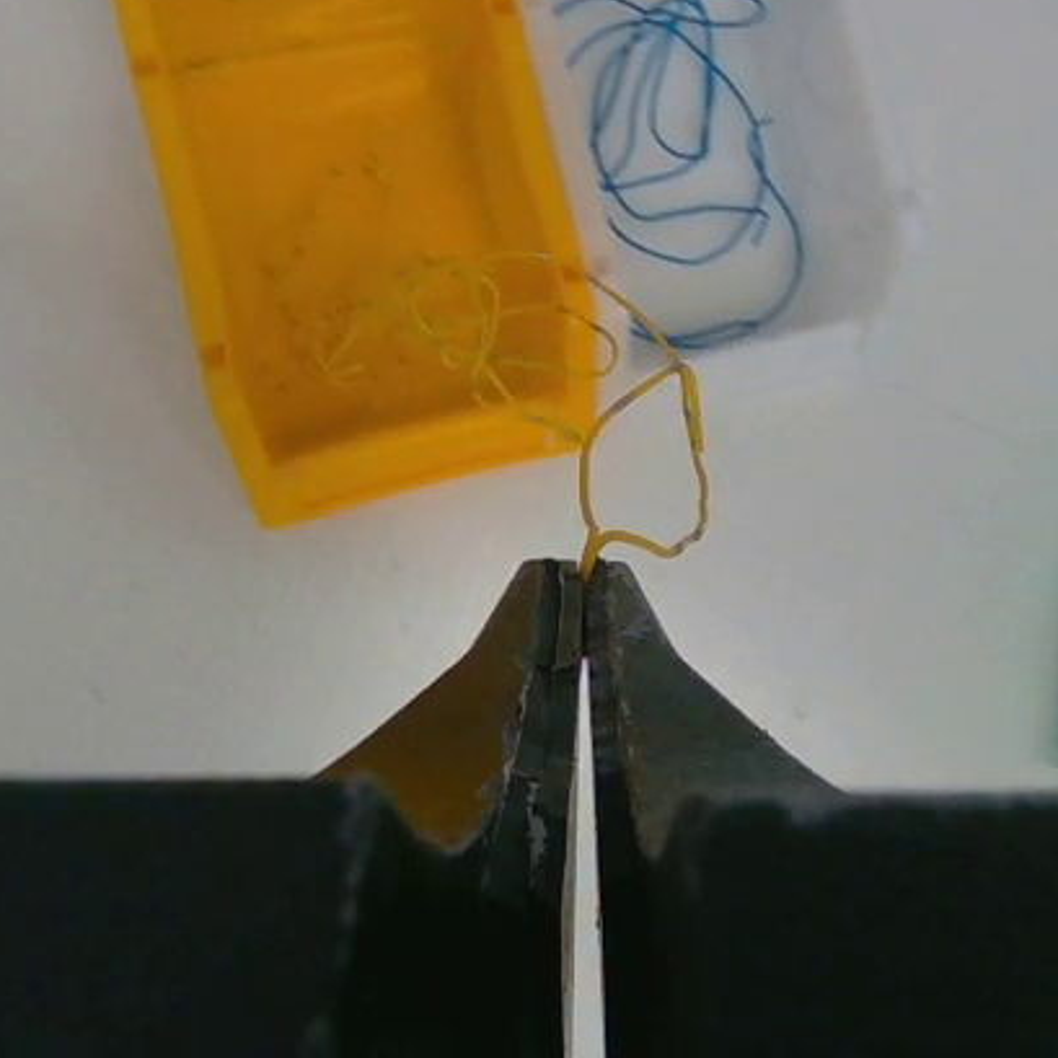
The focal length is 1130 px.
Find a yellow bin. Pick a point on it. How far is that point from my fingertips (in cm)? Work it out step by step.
Where the fingertips would meet: pixel (589, 588), depth ~ 14.9 cm
Yellow bin: pixel (329, 60), depth ~ 40.8 cm
Ahead = object depth - fingertip depth = 40.8 - 14.9 = 25.9 cm
Right of the fingertips ~ -9.7 cm
Down from the fingertips ~ -16.0 cm
Straight-line distance = sqrt(ahead**2 + right**2 + down**2) = sqrt(25.9**2 + (-9.7)**2 + (-16.0)**2) = 32.0 cm
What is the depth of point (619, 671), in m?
0.101
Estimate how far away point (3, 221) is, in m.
0.393
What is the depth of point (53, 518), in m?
0.392
